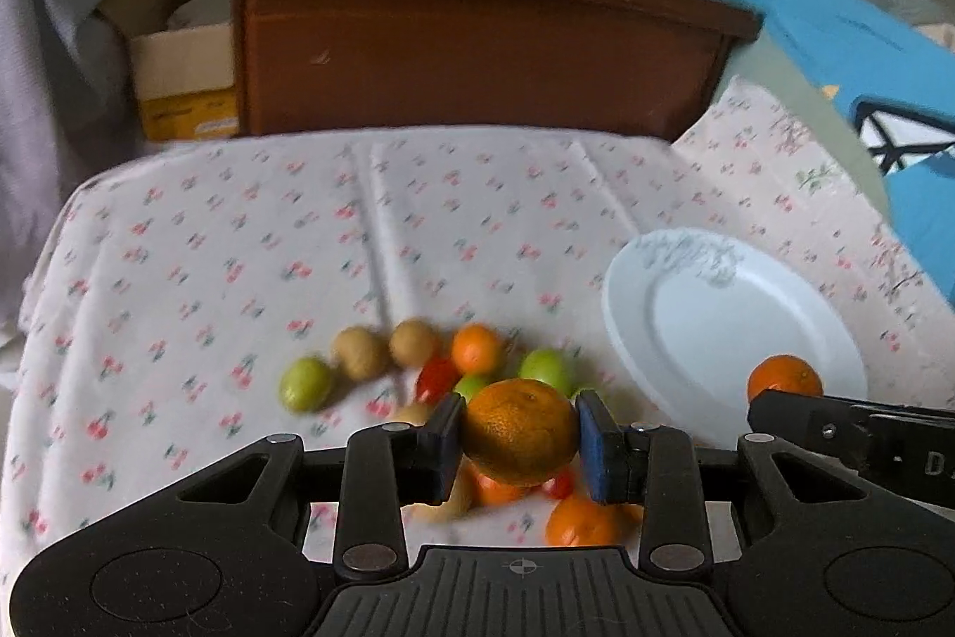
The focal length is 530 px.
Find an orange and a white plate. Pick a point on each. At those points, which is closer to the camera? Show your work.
Orange: pixel (517, 424), depth ≈ 13.1 cm
White plate: pixel (697, 307), depth ≈ 35.9 cm
Depths: 13.1 < 35.9
Answer: orange
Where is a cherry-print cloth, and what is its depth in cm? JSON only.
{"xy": [190, 272], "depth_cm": 28.4}
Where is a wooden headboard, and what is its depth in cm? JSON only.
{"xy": [349, 30], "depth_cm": 36.6}
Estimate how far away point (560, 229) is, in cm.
39.4
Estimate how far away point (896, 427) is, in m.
0.102
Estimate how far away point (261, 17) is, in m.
0.333
